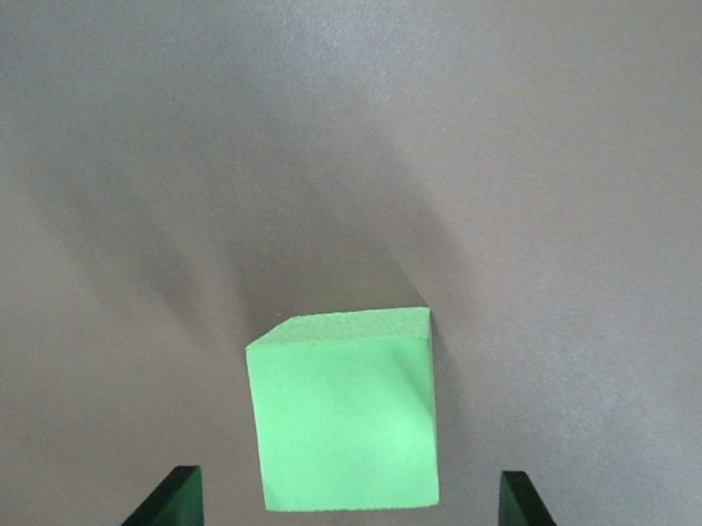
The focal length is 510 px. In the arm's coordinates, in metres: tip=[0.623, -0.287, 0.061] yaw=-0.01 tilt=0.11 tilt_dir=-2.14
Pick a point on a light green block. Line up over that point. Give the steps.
Light green block: pixel (343, 409)
Going straight down, the gripper lands at: (353, 487)
Gap right in the picture ≈ -0.002 m
Gap up in the picture ≈ 0.028 m
Picture right, in the arm's axes = (cos(yaw), sin(yaw)) = (cos(-0.01), sin(-0.01)) = (1.000, -0.010)
Picture up, in the arm's axes = (-sin(yaw), cos(yaw)) = (0.010, 1.000)
Move = gap right × picture right + gap up × picture up = -0.002 × (1.000, -0.010) + 0.028 × (0.010, 1.000) = (-0.002, 0.028) m
Target = tip + move = (0.623, -0.287) + (-0.002, 0.028) = (0.621, -0.259) m
Length of the move = √((-0.002)² + 0.028²) = 0.028 m
Lined up already (within 0.02 m)? 0.028 ≥ 0.02, so no
